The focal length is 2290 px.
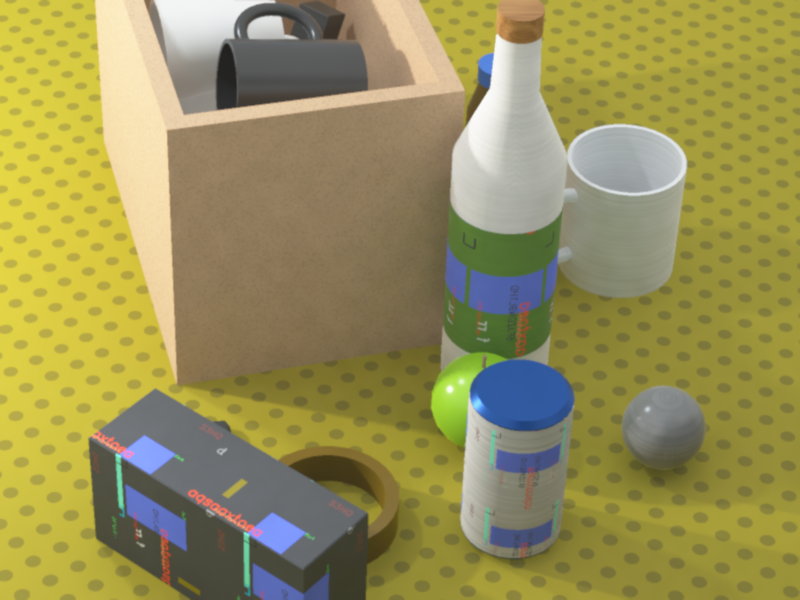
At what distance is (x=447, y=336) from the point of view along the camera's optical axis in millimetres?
1598

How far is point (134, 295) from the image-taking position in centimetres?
168.3

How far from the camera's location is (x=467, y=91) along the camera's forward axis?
1.899 m

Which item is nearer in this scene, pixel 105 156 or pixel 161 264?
pixel 161 264

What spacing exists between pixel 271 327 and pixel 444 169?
168 mm

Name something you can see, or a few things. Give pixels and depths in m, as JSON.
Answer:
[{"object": "ball", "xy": [663, 427], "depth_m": 1.521}, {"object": "box", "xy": [220, 511], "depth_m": 1.387}]

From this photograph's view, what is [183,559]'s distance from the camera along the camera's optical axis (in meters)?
1.434

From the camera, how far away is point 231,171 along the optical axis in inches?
59.18

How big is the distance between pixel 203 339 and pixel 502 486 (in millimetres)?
263

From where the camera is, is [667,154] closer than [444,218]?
No

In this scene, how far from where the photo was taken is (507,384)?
1.438 meters

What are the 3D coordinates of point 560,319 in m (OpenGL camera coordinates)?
(0.118, -0.014, -1.677)

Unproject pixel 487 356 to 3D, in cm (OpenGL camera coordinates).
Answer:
(5.9, -3.8, -155.0)

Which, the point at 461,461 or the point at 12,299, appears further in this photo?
the point at 12,299

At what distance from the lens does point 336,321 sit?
1611 mm

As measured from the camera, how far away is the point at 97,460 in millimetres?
1440

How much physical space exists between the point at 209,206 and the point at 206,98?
23.2 centimetres

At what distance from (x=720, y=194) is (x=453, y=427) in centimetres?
38.0
